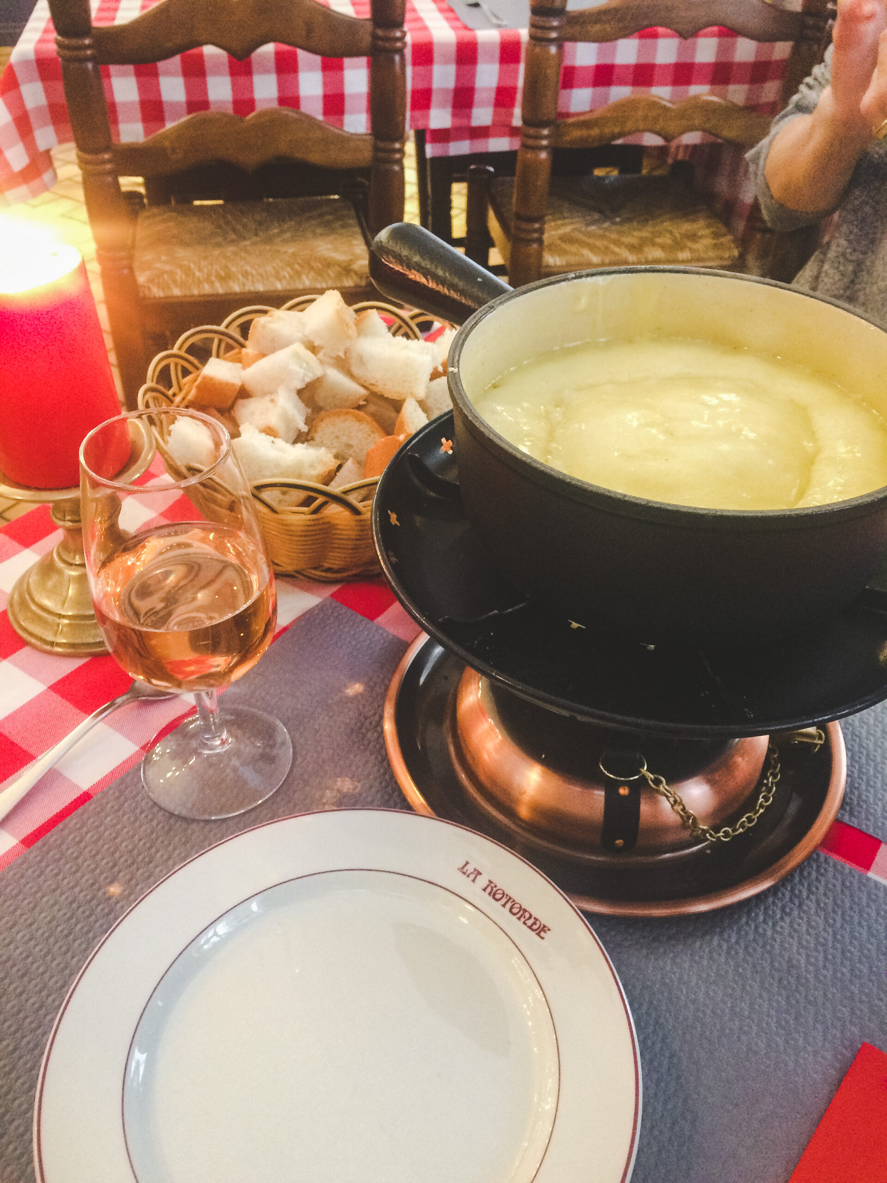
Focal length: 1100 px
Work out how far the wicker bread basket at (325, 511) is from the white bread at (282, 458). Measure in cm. 6.5 cm.
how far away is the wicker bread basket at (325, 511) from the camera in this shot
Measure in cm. 54.6 cm.
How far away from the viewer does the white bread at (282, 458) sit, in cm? 59.4 cm.
